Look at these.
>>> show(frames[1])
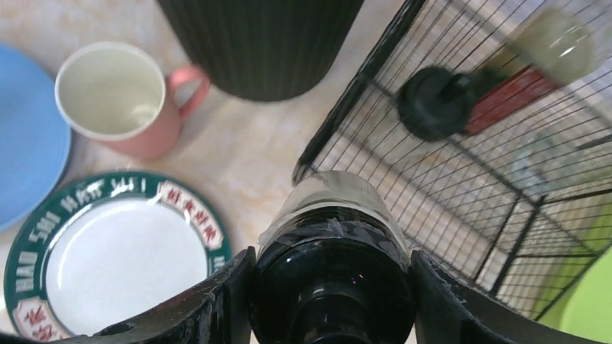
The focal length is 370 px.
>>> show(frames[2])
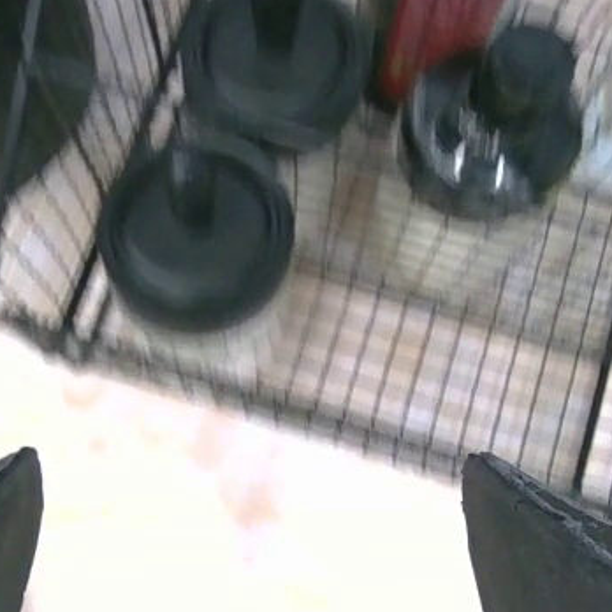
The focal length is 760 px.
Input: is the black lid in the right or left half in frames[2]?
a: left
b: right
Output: a
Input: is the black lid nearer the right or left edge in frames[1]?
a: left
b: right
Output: b
